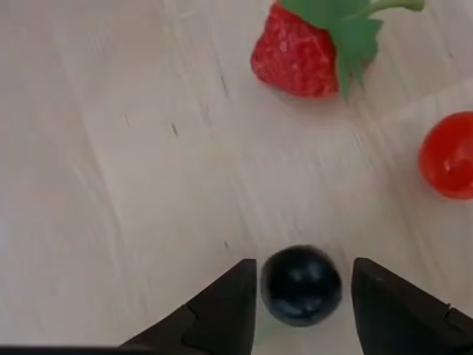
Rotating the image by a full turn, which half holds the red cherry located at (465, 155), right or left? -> right
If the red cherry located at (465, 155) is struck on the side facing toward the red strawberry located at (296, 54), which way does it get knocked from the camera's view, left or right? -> right
